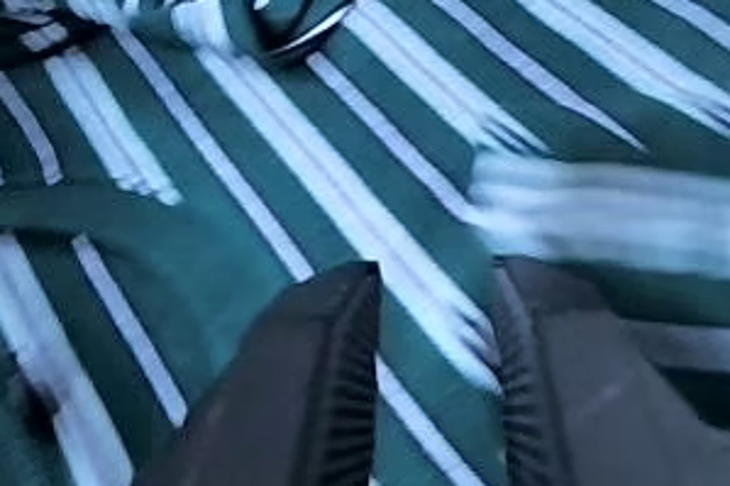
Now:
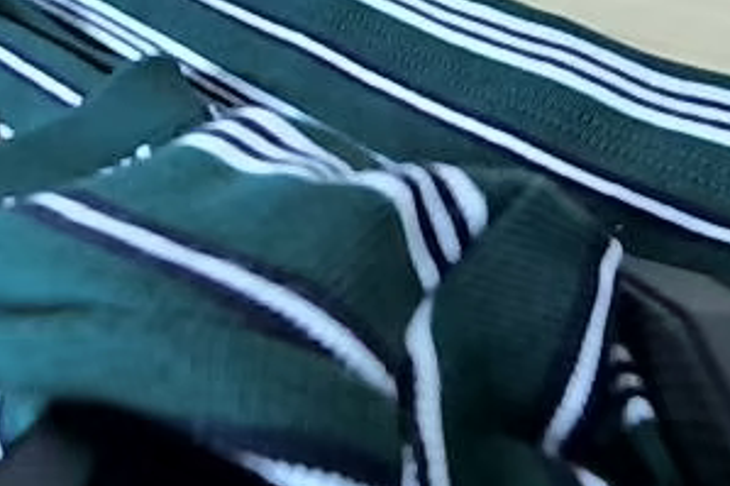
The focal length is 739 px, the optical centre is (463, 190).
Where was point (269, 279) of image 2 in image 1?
moved
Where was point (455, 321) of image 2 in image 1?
moved
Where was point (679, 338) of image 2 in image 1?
on the gripper
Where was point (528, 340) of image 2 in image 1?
moved
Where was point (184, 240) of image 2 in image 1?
moved
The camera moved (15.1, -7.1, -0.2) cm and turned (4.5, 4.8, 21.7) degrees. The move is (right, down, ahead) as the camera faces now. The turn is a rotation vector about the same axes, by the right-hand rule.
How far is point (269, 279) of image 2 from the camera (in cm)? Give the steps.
In image 1: it moved, so can't triangulate
Depth by eye ≈ 6.2 cm
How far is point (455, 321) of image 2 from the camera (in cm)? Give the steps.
In image 1: it moved, so can't triangulate
Depth by eye ≈ 7.3 cm
